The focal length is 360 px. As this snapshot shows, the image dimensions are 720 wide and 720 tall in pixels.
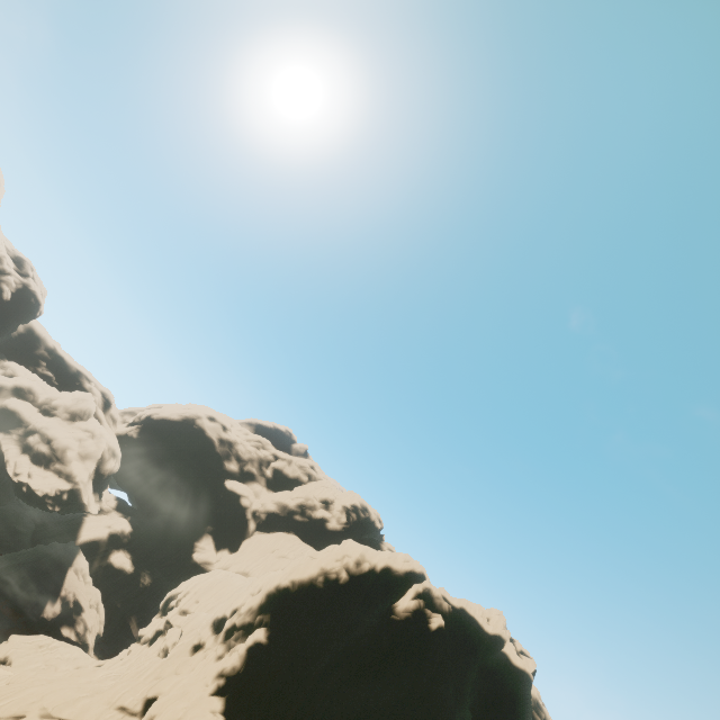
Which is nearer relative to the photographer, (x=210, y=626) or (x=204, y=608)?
(x=210, y=626)

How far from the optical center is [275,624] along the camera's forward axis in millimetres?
31484

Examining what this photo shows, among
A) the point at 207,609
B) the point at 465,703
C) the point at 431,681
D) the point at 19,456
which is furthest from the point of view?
the point at 19,456

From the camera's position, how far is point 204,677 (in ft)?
101

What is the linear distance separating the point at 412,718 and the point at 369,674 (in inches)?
228

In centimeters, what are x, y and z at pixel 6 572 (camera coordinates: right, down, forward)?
(-5897, 3534, 6000)

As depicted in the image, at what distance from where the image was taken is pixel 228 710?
28.2 meters

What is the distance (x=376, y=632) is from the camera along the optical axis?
3109cm

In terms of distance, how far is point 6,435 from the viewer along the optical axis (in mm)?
69312

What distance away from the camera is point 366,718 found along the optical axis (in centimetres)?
2984

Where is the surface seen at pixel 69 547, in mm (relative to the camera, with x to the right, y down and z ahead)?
(-54679, 35219, 67688)

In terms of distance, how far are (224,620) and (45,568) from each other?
50.1 m

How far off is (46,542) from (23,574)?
21782mm

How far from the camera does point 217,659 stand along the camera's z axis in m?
32.3

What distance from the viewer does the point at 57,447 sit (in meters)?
71.2

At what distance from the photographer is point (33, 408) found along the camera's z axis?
77.5 m

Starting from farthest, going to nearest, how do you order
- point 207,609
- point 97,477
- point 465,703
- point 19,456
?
point 97,477 → point 19,456 → point 207,609 → point 465,703

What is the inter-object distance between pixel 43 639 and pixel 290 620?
37.4m

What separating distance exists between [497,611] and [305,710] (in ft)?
108

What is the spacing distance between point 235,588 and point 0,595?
135ft

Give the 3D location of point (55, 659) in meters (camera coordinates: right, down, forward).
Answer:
(-36.45, 35.92, 43.12)

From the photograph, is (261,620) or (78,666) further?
(78,666)

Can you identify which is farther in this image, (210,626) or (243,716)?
(210,626)
